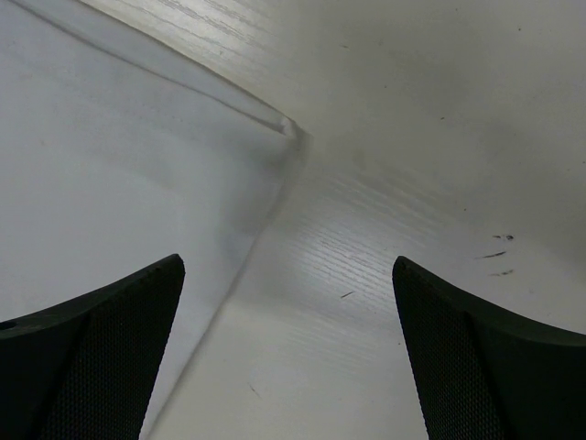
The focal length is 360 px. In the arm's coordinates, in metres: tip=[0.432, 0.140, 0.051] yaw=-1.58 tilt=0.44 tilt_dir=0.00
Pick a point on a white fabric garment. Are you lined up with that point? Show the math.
White fabric garment: pixel (137, 159)
Spot straight below the gripper: (290, 227)
Error right in the picture ≈ -0.070 m
Error up in the picture ≈ 0.034 m
Picture right, in the arm's axes = (cos(yaw), sin(yaw)) = (cos(-1.58), sin(-1.58)) = (-0.009, -1.000)
Picture up, in the arm's axes = (-sin(yaw), cos(yaw)) = (1.000, -0.009)
Move = error right × picture right + error up × picture up = -0.070 × (-0.009, -1.000) + 0.034 × (1.000, -0.009) = (0.035, 0.070) m
Target = tip + move = (0.432, 0.140) + (0.035, 0.070) = (0.467, 0.210) m
Length of the move = √(0.035² + 0.070²) = 0.078 m
Lined up (within 0.02 m)? 0.078 ≥ 0.02, so no
